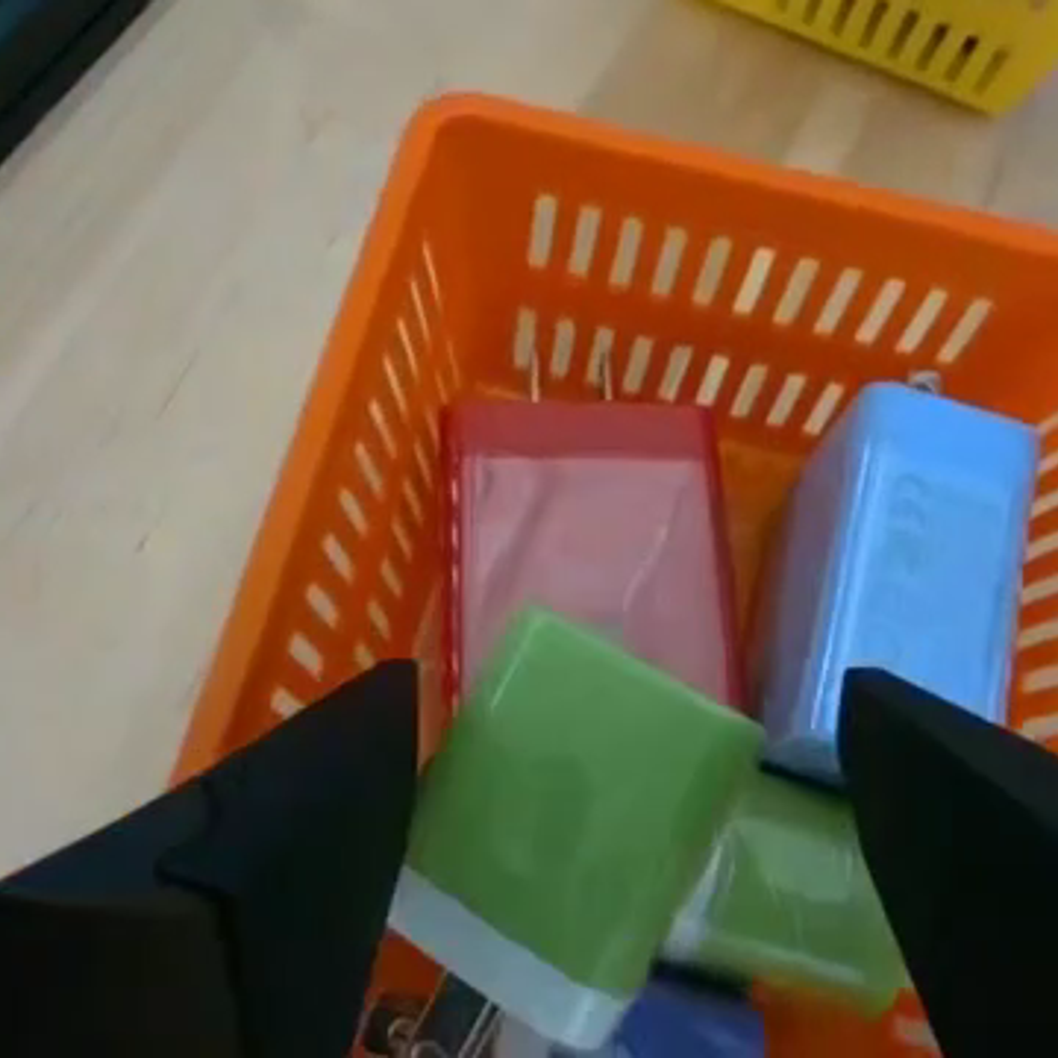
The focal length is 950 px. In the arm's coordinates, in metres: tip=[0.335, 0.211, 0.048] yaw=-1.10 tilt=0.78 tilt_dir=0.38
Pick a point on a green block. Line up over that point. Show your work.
Green block: pixel (559, 792)
Going straight down, the gripper lands at: (625, 704)
Gap right in the picture ≈ -0.008 m
Gap up in the picture ≈ -0.011 m
Picture right, in the arm's axes = (cos(yaw), sin(yaw)) = (cos(-1.10), sin(-1.10)) = (0.454, -0.891)
Picture up, in the arm's axes = (-sin(yaw), cos(yaw)) = (0.891, 0.454)
Move = gap right × picture right + gap up × picture up = -0.008 × (0.454, -0.891) + (-0.011) × (0.891, 0.454) = (-0.013, 0.002) m
New position = tip + move = (0.335, 0.211) + (-0.013, 0.002) = (0.322, 0.213) m
Distance to move = √((-0.013)² + 0.002²) = 0.013 m
Already lined up (within 0.02 m)? 0.013 < 0.02, so yes
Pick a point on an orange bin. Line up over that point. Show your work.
Orange bin: pixel (324, 468)
Going straight down, the gripper lands at: (625, 704)
Gap right in the picture ≈ -0.036 m
Gap up in the picture ≈ 0.030 m
Picture right, in the arm's axes = (cos(yaw), sin(yaw)) = (cos(-1.10), sin(-1.10)) = (0.454, -0.891)
Picture up, in the arm's axes = (-sin(yaw), cos(yaw)) = (0.891, 0.454)
Move = gap right × picture right + gap up × picture up = -0.036 × (0.454, -0.891) + 0.030 × (0.891, 0.454) = (0.010, 0.046) m
New position = tip + move = (0.335, 0.211) + (0.010, 0.046) = (0.345, 0.257) m
Distance to move = √(0.010² + 0.046²) = 0.047 m
Already lined up (within 0.02 m)? 0.047 ≥ 0.02, so no
